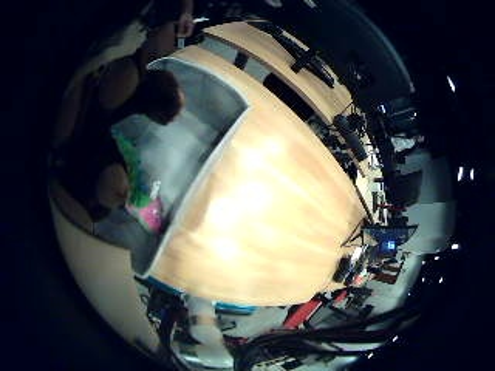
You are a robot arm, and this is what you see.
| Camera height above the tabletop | 315 mm |
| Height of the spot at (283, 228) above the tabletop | 0 mm |
